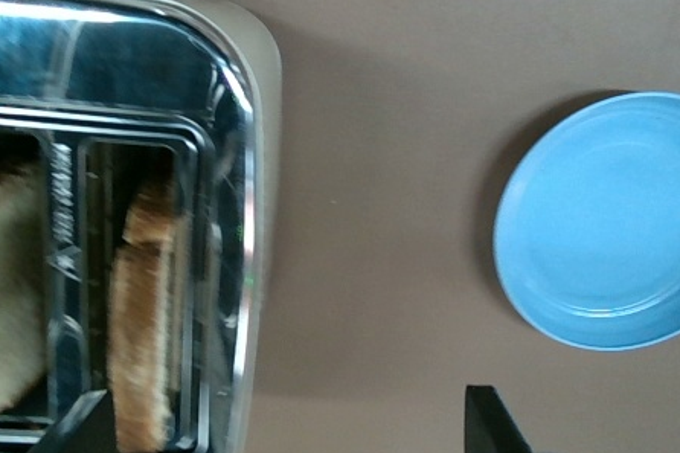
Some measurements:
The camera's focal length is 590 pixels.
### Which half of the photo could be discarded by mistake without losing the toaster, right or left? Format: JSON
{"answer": "right"}

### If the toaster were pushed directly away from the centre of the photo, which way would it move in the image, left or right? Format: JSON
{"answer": "left"}

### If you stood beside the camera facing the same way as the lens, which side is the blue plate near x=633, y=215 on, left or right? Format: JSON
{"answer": "right"}

